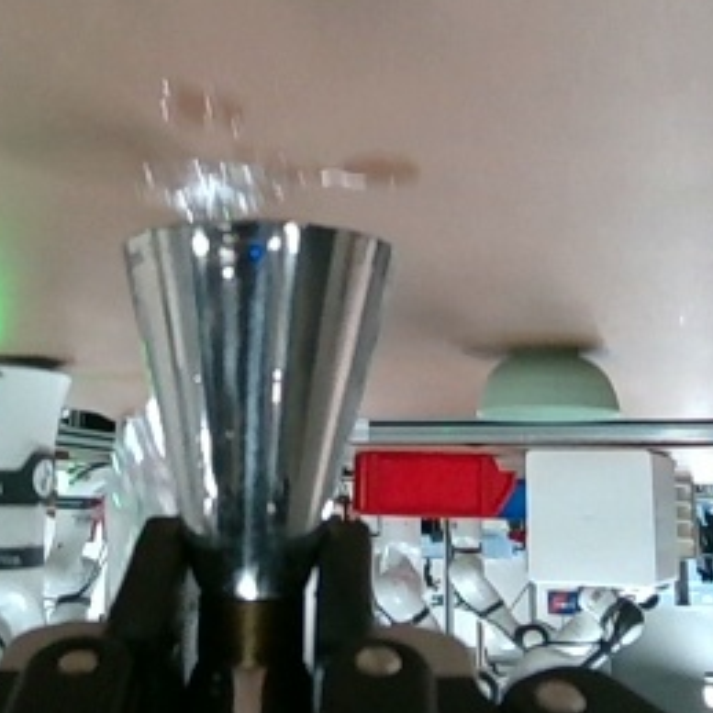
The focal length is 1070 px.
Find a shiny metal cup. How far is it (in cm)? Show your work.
Position in the image: (260, 309)
Endpoints: (258, 224), (258, 598)
Span in pixels = 598 - 224 = 374 px
True span ≈ 4.8 cm
Depth = focal length × true span / span in pixels = 1070 × 4.8 / 374 = 13.7 cm
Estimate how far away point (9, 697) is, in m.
0.116
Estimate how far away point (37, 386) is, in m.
1.119
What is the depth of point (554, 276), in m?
0.683
